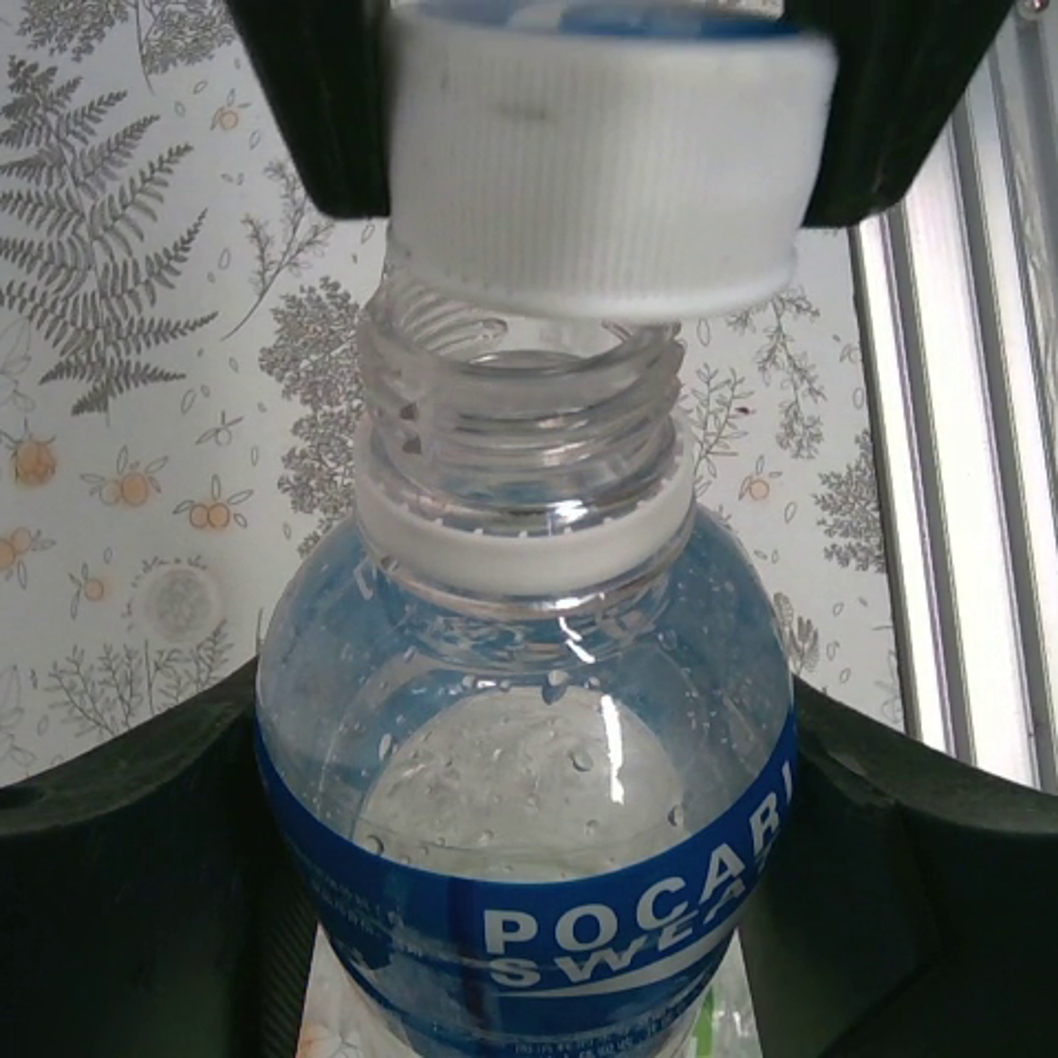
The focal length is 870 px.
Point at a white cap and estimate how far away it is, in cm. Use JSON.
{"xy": [591, 164], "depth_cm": 5.0}
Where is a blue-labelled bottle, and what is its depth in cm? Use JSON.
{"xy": [521, 642], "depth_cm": 8.4}
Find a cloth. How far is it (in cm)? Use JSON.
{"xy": [40, 441], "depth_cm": 34.9}
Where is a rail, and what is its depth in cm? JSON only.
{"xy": [1008, 441], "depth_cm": 32.4}
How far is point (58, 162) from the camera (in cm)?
35.7
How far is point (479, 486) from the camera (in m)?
0.074
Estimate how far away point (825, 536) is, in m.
0.326
